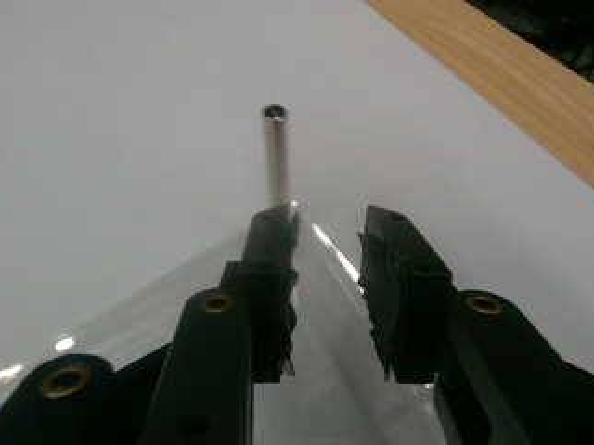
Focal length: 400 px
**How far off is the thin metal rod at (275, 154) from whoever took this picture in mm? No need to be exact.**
Approx. 180 mm.

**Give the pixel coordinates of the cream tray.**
No cream tray in view.

